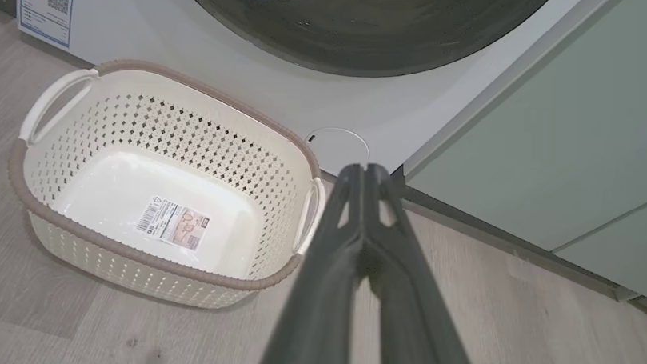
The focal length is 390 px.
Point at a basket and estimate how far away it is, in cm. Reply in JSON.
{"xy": [169, 189], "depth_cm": 55.1}
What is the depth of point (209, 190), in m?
0.582
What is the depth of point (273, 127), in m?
0.540
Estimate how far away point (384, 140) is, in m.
0.642
